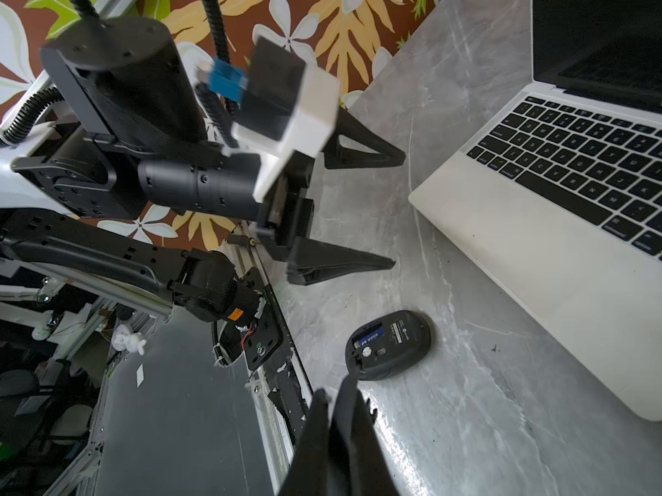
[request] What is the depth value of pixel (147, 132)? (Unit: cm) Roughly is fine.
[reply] 18cm
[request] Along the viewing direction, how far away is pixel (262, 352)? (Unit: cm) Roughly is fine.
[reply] 44cm
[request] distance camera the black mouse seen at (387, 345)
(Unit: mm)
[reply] 296mm
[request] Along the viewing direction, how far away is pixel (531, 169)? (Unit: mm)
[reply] 311mm
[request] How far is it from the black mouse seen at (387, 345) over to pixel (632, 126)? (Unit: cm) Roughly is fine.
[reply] 31cm
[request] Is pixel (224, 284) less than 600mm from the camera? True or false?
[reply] True
